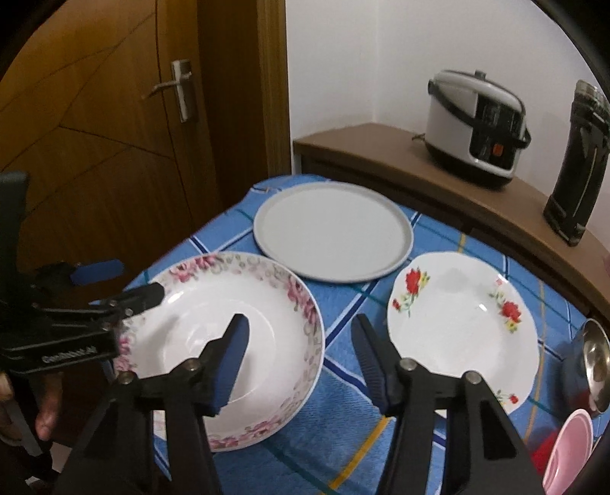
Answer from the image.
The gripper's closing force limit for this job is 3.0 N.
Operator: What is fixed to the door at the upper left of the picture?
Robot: A metal door handle
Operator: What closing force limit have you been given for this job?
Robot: My closing force limit for this job is 3.0 N.
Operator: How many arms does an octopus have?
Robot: Eight
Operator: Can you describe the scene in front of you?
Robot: A table covered with a checked cloth holds several plates, with a couple of cups or bowls at the right edge. Behind it are a door and a brown ledge with a kitchen appliance and a dark cylindrical object on it. Black gripper parts reach in from the bottom, and another gripper-like device with a hand is at the left.
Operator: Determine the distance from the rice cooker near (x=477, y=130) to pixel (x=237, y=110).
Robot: About 44.5 cm.
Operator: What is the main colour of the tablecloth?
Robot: Blue
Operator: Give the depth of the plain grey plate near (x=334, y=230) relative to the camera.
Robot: I'd say 28.8 cm.
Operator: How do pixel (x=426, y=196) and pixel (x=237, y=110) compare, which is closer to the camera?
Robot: Pixel (x=426, y=196), it seems.
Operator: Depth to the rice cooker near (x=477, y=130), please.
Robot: Roughly 25.0 cm.
